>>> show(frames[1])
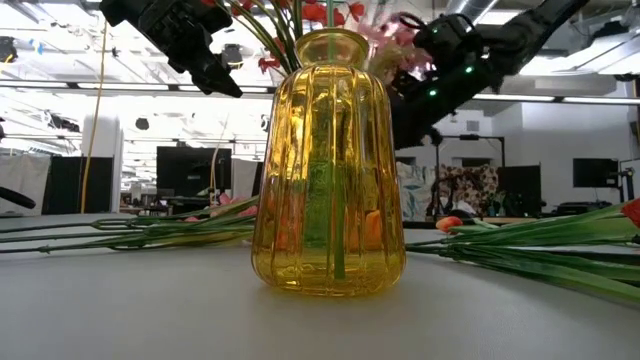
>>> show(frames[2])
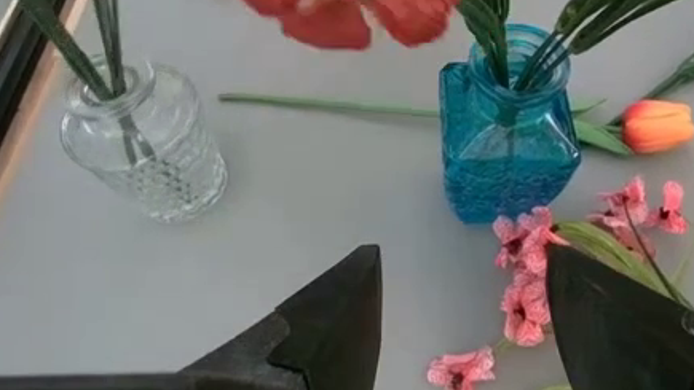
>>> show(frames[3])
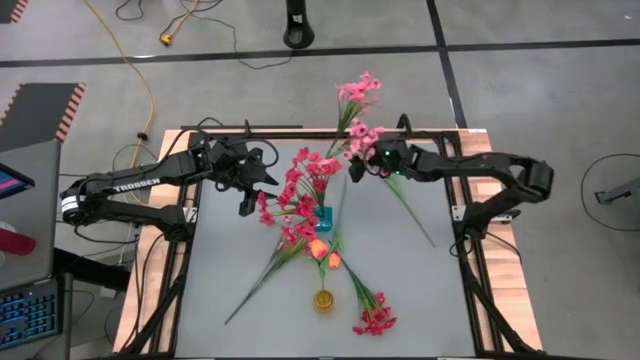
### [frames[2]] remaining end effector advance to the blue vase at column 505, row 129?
14.4 cm

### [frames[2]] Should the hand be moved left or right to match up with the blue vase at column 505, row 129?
right

